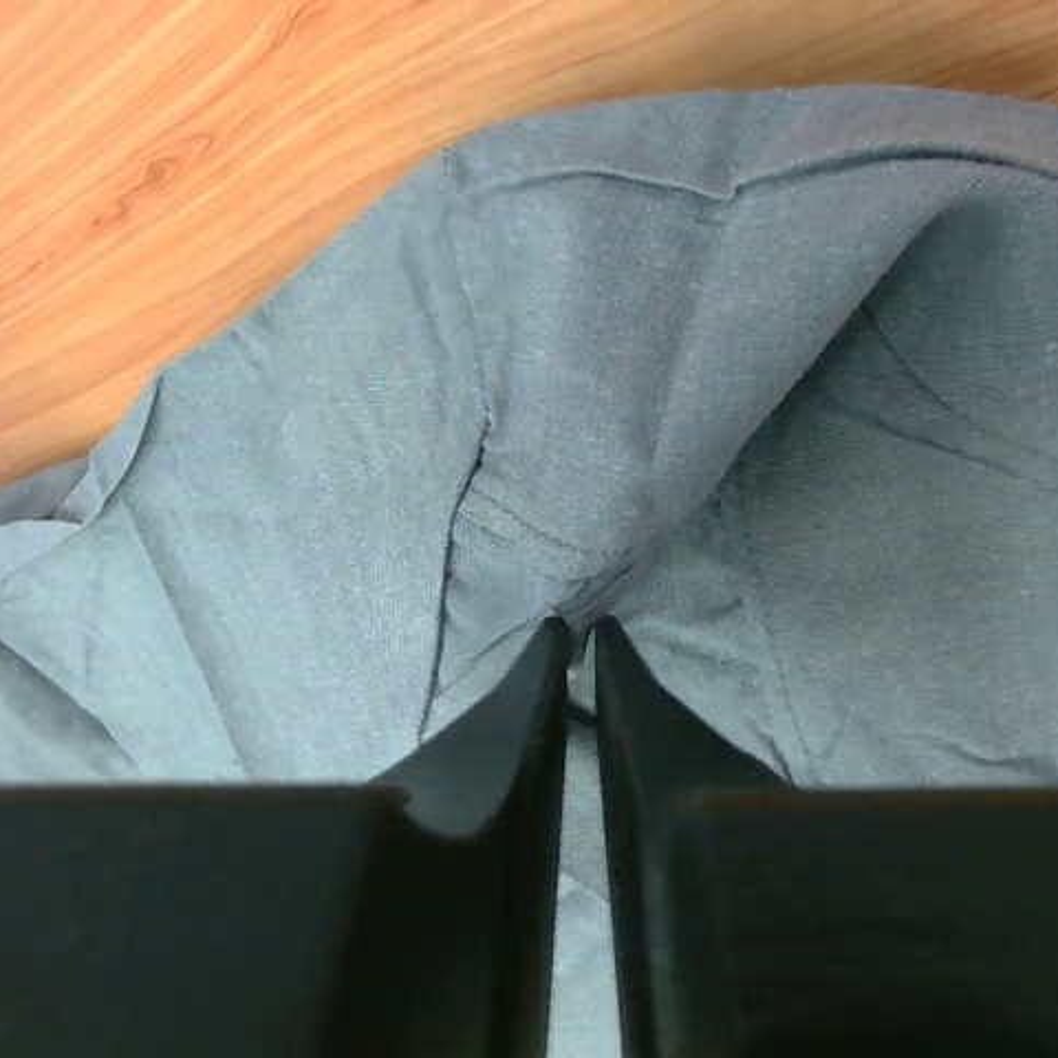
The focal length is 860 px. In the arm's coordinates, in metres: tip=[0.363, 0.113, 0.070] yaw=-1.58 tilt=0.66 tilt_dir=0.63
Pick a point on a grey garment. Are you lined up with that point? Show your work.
Grey garment: at (889, 395)
Spot straight below the gripper: (618, 605)
Error right in the picture ≈ 0.044 m
Error up in the picture ≈ 0.042 m
Picture right, in the arm's axes = (cos(yaw), sin(yaw)) = (cos(-1.58), sin(-1.58)) = (-0.009, -1.000)
Picture up, in the arm's axes = (-sin(yaw), cos(yaw)) = (1.000, -0.009)
Move = error right × picture right + error up × picture up = 0.044 × (-0.009, -1.000) + 0.042 × (1.000, -0.009) = (0.042, -0.044) m
Target = tip + move = (0.363, 0.113) + (0.042, -0.044) = (0.405, 0.069) m
Distance to move = √(0.042² + (-0.044)²) = 0.061 m
Lined up (within 0.02 m)? 0.061 ≥ 0.02, so no
